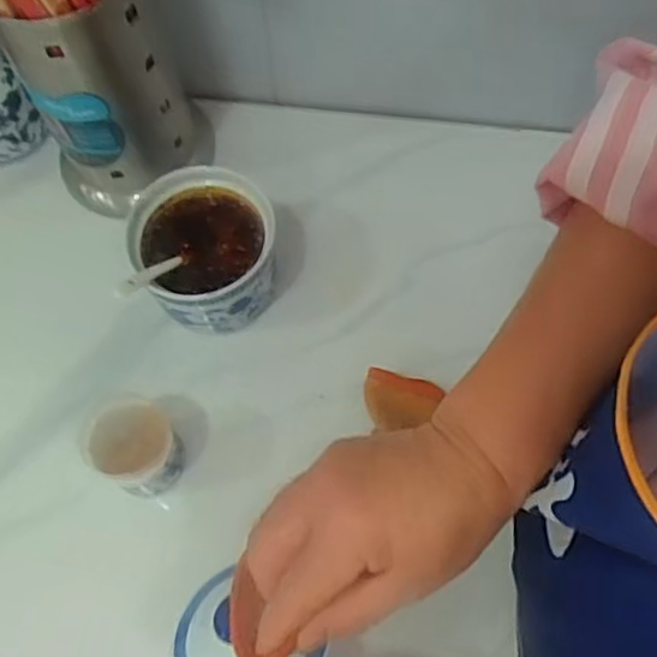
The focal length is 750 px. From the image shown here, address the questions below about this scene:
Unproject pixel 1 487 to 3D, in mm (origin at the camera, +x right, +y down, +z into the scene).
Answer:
(-214, 104, 488)

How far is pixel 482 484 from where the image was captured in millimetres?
315

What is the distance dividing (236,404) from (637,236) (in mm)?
284

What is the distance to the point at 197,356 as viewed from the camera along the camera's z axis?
1.693 feet

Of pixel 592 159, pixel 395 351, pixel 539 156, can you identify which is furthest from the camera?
pixel 539 156

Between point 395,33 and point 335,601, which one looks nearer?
point 335,601

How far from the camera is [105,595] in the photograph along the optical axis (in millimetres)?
452

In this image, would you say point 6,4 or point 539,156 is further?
point 539,156

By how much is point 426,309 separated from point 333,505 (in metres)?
0.24

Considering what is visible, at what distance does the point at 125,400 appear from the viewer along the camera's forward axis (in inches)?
19.88

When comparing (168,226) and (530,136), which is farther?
(530,136)

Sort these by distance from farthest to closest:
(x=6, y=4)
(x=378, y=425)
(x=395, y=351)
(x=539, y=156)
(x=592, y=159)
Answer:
(x=539, y=156) → (x=395, y=351) → (x=378, y=425) → (x=6, y=4) → (x=592, y=159)

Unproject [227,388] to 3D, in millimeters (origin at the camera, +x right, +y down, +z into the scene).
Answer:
(-68, 40, 505)

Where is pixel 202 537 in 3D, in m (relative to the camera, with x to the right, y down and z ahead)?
(-0.079, 0.130, 0.465)

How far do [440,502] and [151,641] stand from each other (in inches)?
9.00

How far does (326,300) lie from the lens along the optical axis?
1.758 ft

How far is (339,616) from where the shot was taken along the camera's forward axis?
32.0 cm

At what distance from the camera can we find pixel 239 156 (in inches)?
23.03

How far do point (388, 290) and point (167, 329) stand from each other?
0.522 ft

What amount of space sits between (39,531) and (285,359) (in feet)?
0.63

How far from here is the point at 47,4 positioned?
0.40m

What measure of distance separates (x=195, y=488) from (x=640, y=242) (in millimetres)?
307

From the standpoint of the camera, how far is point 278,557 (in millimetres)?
325
